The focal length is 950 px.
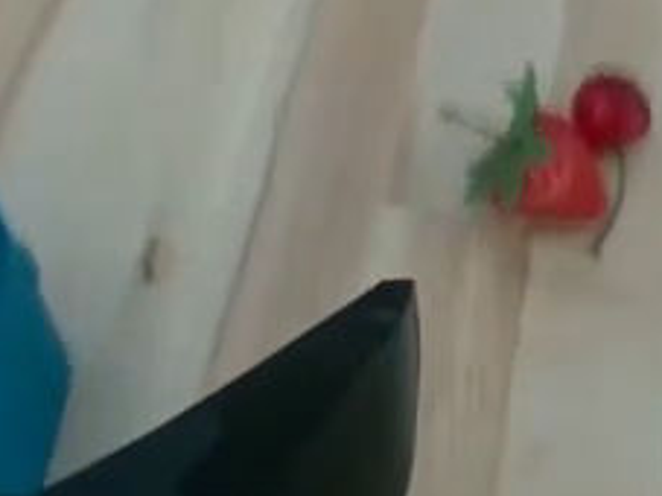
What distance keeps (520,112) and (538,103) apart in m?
0.02

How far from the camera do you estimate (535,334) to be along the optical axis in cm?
25.5

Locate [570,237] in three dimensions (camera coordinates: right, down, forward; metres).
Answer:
(0.068, -0.003, 0.264)

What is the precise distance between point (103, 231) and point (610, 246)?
142 mm

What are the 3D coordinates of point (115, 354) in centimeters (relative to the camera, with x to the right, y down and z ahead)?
(-5.4, 2.7, 26.3)

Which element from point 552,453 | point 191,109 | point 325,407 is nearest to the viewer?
point 325,407

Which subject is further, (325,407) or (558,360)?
(558,360)

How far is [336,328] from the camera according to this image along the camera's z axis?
3.65 inches

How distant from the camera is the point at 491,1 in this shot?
0.982 ft

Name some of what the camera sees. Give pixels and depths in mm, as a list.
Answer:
- loose produce [564,156]: 246 mm

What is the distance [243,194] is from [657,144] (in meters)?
0.12

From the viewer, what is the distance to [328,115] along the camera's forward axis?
28.7 centimetres

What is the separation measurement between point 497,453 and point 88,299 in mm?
116

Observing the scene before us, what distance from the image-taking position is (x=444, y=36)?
29.5cm

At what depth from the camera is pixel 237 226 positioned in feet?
0.90

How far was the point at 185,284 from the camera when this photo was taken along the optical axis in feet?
0.88

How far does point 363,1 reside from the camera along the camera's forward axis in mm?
303
